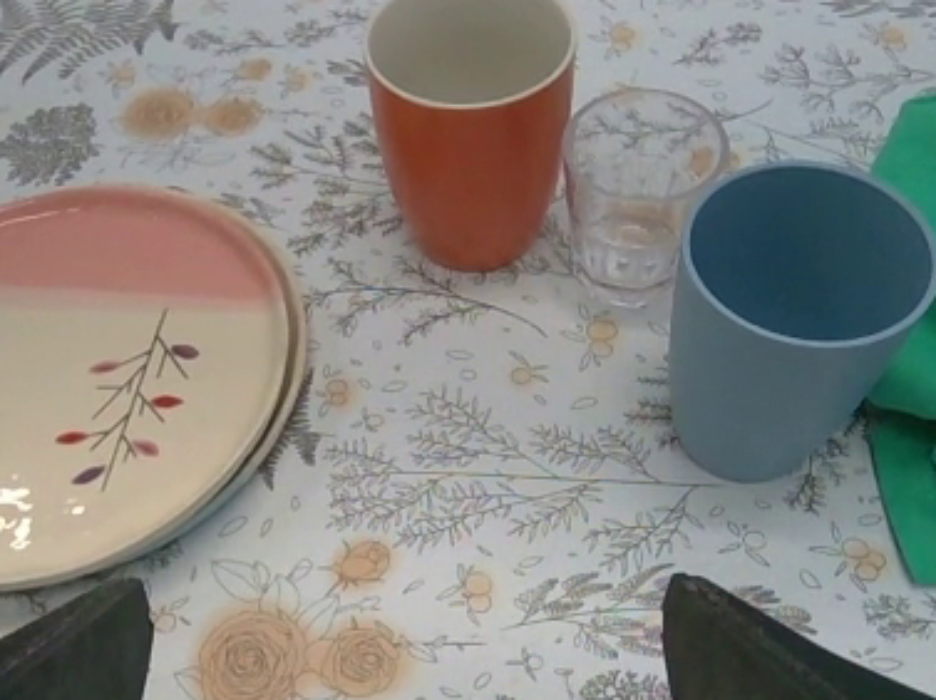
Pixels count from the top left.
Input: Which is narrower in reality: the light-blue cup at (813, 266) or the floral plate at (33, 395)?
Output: the light-blue cup
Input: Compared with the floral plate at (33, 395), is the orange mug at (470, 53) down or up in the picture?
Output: up
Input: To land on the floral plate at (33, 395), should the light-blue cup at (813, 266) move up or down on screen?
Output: down
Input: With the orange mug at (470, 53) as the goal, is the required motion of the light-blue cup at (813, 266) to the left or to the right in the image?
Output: left
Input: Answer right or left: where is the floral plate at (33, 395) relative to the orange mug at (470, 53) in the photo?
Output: left
